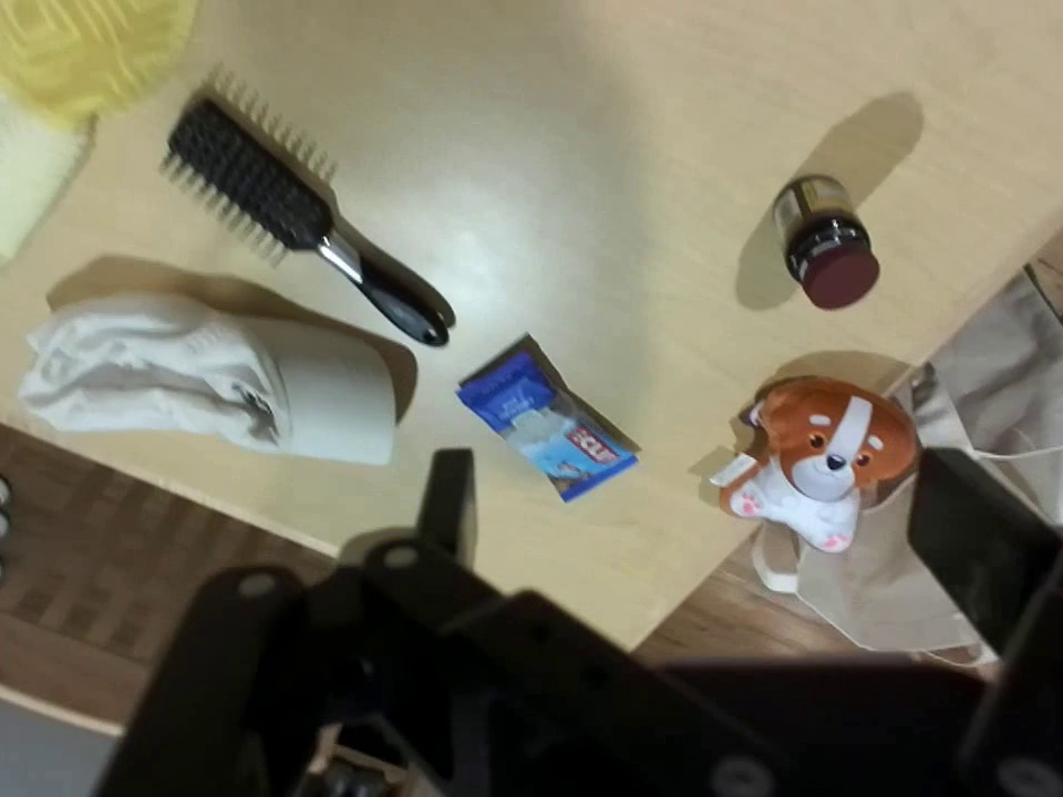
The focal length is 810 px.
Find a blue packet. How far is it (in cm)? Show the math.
Position in the image: (547, 425)
Endpoints: (520, 451), (573, 398)
Size in the image = √((573 - 520)² + (451 - 398)²) = 75 px
Actual size ≈ 6.0 cm
Distance = focal length · actual size / size in the image = 810 · 6.0 / 75 = 64.8 cm
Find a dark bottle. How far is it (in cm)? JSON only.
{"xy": [824, 237], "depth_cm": 44.0}
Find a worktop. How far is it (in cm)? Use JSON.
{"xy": [652, 111], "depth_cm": 48.6}
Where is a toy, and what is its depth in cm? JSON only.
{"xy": [835, 443], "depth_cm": 55.2}
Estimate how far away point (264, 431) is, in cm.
61.5
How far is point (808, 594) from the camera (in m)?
0.69
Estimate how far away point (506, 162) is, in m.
0.51
